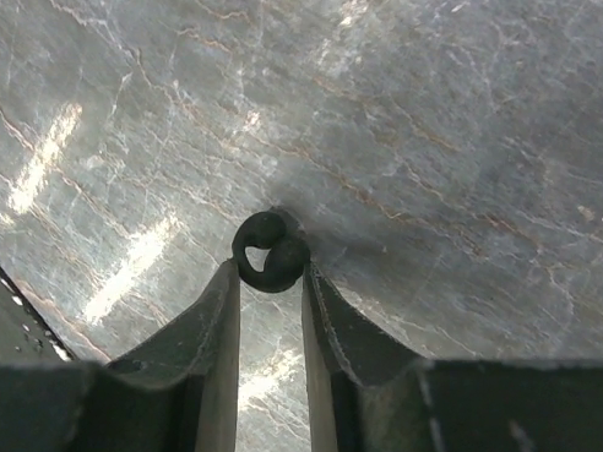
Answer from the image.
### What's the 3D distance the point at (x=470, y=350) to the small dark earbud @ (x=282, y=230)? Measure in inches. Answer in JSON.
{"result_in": 2.6}

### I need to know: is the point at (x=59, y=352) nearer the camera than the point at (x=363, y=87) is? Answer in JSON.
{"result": false}

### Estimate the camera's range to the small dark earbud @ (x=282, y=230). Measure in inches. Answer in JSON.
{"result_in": 6.0}

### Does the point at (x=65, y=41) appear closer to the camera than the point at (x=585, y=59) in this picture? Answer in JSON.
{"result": false}

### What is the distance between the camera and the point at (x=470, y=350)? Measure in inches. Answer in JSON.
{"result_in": 5.7}

